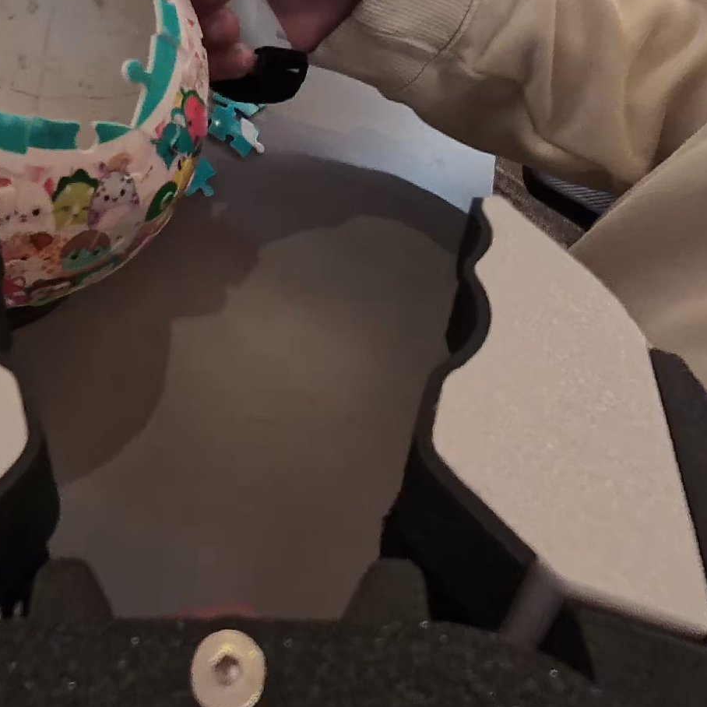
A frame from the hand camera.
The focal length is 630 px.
### Report the depth value at the spot at pixel x=292, y=399.
10.4 inches

### Looking at this photo, what's the depth of the spot at pixel x=515, y=127?
13.4 inches

### How far off is the spot at pixel x=571, y=487 from whoever took this picture?
3.0 inches

